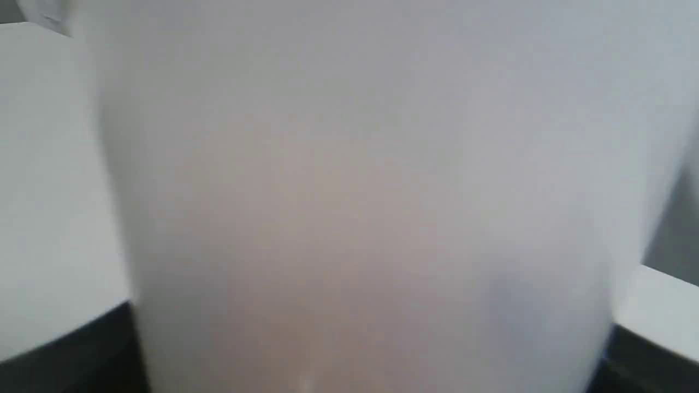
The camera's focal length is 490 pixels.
How far does the spot at <54, 139> sit from the spot at <36, 244>? Measure in cm.
15.8 centimetres.
How far does the spot at <88, 165> sit from the spot at <17, 253>? Measure in cm.
11.9 centimetres.
How far does the spot at <670, 339> sit from the spot at <31, 34>? Measure in cm.
82.5 centimetres.
please estimate depth for the spot at <670, 339>
Measure in cm.
32.1 centimetres.
please estimate depth for the spot at <31, 34>
Measure in cm.
69.7 centimetres.
Find the depth of the spot at <17, 253>. Measure in cm.
29.4 centimetres.
